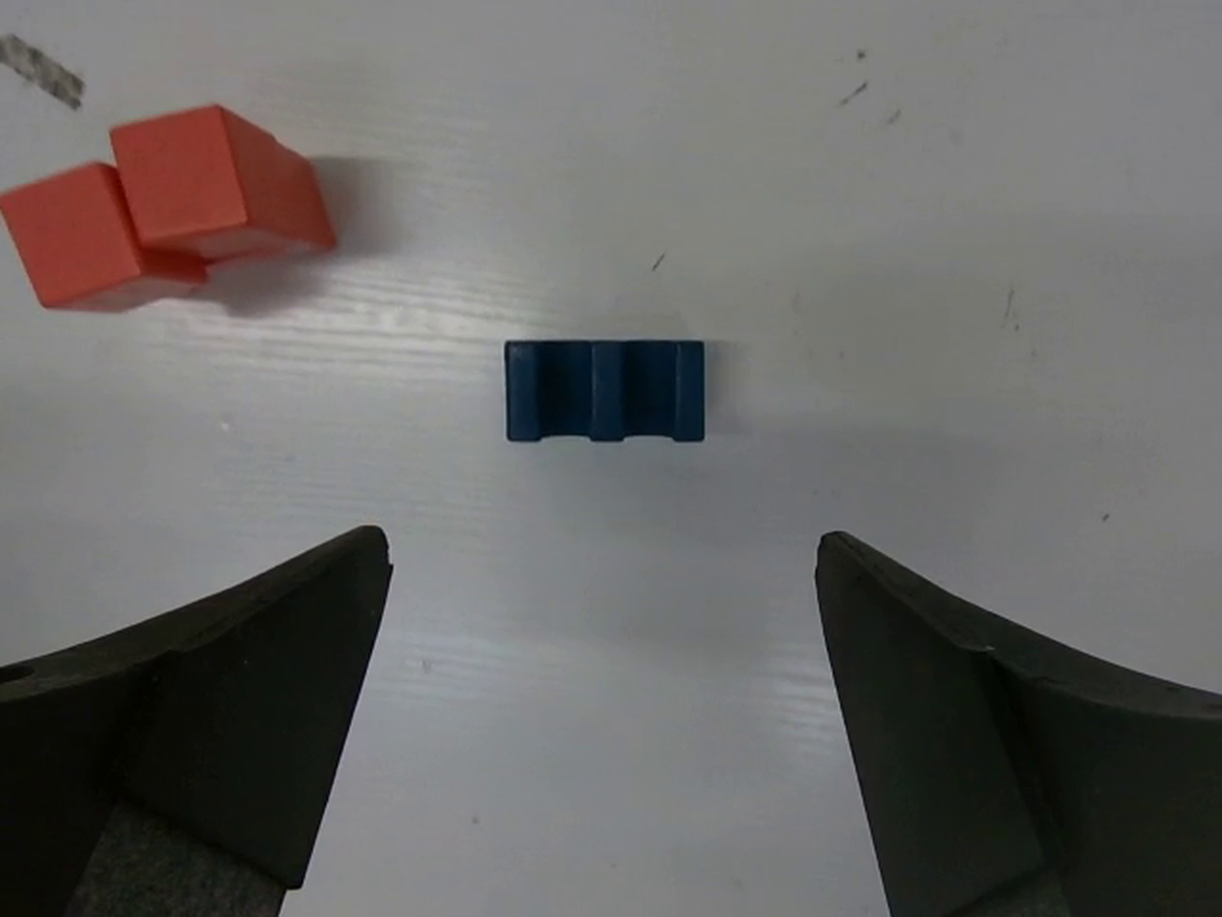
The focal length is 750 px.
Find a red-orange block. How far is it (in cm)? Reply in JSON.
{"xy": [214, 190], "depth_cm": 18.3}
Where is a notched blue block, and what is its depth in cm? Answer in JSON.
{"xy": [596, 390], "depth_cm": 22.0}
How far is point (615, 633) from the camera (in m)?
0.263
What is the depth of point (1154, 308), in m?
0.244
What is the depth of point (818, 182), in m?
0.239
